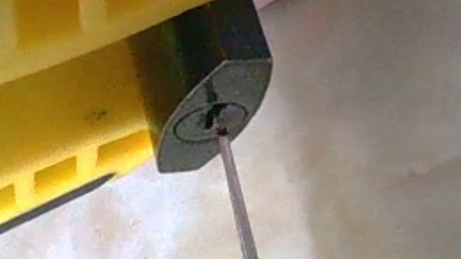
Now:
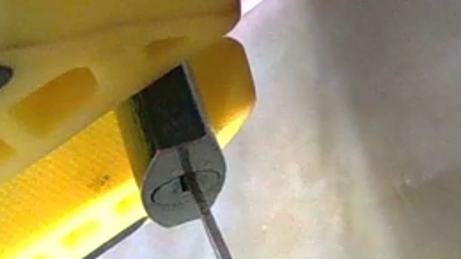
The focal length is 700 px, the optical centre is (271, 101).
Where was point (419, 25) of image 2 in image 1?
[436, 33]
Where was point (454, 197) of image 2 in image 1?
out of view
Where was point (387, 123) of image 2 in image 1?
[395, 118]
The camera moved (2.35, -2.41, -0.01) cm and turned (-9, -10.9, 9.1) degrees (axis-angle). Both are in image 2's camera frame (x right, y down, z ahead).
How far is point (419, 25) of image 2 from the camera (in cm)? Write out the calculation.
Same point in image 1: (436, 33)
Lens distortion: small
Corrected for the turn = (436, 33) rotated by (9, 10.9, -9.1) degrees = (569, -128)
Disparity in y = -128 − 25 = -153 px
Pixels from centre = -128 − 101 = -229 px
Depth = (focal length × move down − pixels from centre × move ahead) ÷ disparity = (700 × (-2.41) − (-229) × (-0.01)) ÷ (-153) = (-1687 − 2.29) ÷ (-153) = -1689.29 ÷ (-153) = 11.0 cm
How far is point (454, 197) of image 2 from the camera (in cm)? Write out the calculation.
Same point in image 1: out of view, so can't triangulate
Depth by eye ≈ 9.8 cm
